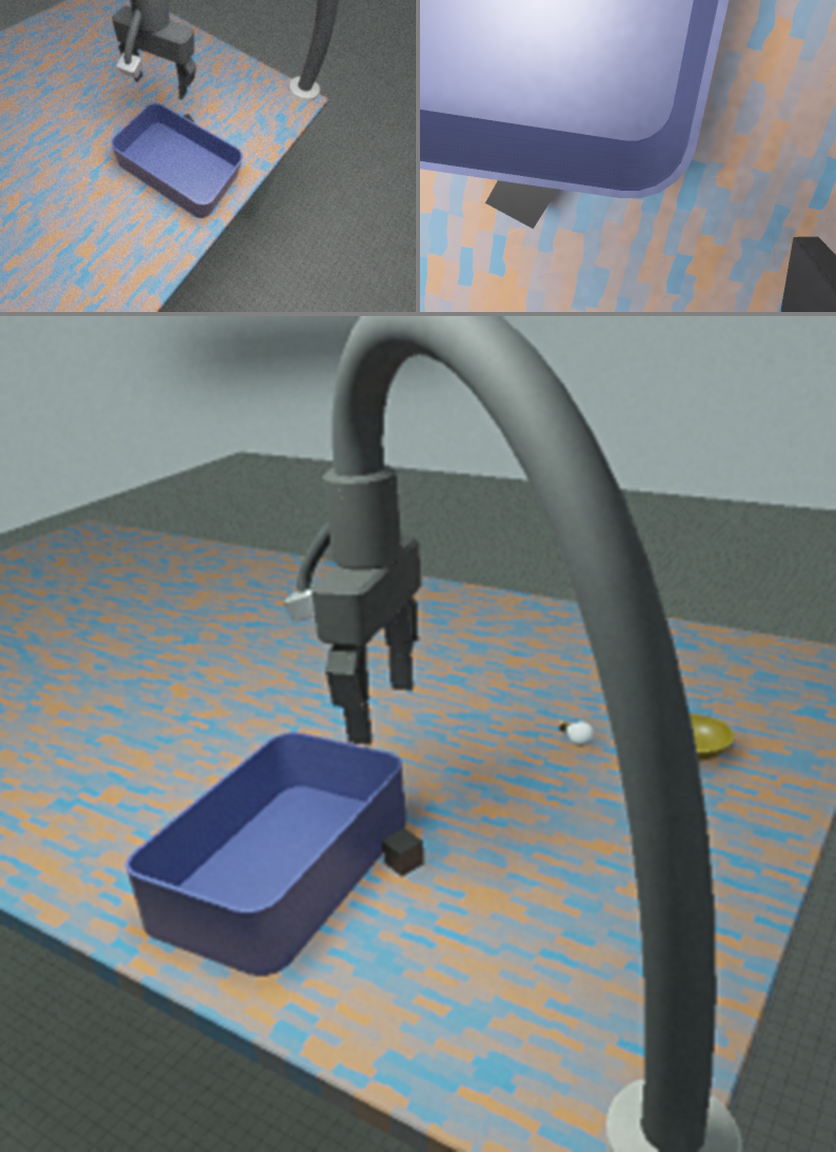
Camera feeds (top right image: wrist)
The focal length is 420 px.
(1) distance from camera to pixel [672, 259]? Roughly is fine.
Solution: 279 mm.
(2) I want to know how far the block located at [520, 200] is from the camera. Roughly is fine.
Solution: 233 mm.
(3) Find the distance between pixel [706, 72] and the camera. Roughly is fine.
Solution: 164 mm.
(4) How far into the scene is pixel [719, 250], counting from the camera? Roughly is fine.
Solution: 276 mm.
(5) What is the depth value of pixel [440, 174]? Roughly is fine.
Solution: 262 mm.
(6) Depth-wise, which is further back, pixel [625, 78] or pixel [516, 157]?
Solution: Pixel [625, 78].
